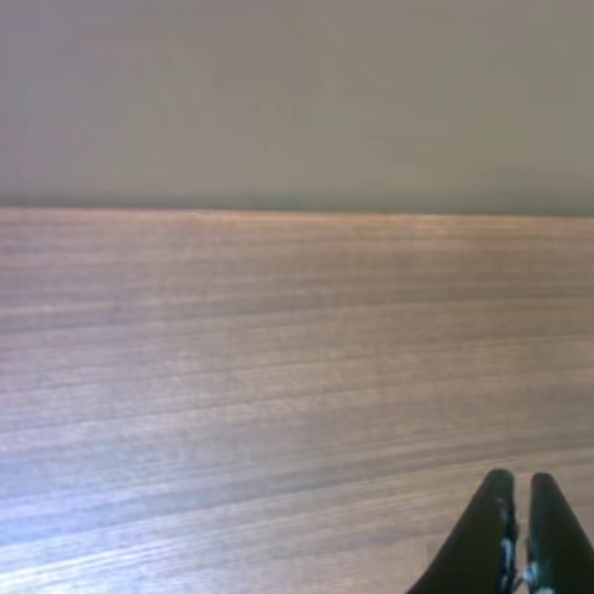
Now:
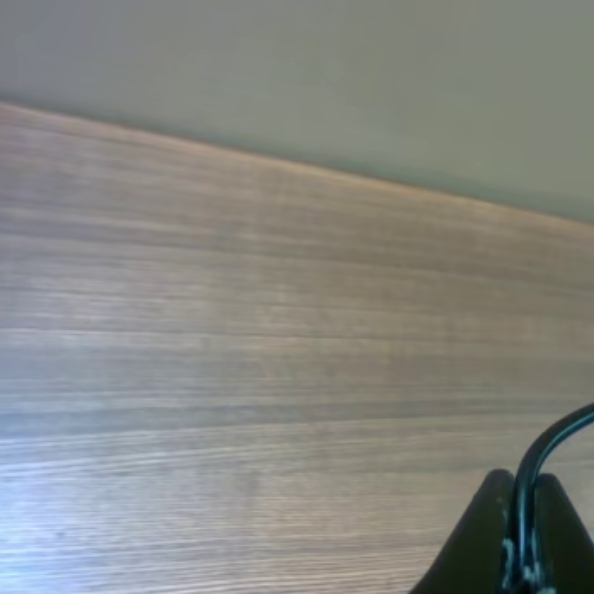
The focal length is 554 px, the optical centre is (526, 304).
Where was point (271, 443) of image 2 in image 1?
[160, 539]
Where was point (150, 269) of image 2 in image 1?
[34, 358]
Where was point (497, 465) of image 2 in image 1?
[439, 530]
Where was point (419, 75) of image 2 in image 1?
[296, 90]
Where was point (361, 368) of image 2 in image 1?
[272, 434]
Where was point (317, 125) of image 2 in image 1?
[214, 166]
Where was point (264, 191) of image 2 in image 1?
[169, 249]
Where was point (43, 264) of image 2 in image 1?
out of view
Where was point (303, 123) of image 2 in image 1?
[199, 167]
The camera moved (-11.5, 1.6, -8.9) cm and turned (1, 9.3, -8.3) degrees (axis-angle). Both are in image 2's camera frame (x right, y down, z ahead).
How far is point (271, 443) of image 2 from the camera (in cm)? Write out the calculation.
In image 1: (160, 539)
Lens distortion: small
Corrected for the turn = (160, 539) rotated by (-1, -9.3, 8.3) degrees = (-27, 514)
Parallax in x = -27 - 271 = -298 px
Pixels from centre = -27 - 526 = -553 px
Depth = (focal length * move right - pixels from centre * move ahead) / parallax = (554 * (-11.5) - (-553) * (-8.9)) / (-298) = (-6371 - 4921.7) / (-298) = -11292.7 / (-298) = 37.9 cm
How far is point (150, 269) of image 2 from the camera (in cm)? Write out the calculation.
In image 1: (34, 358)
Lens distortion: too large to triangulate
Depth: about 39.7 cm
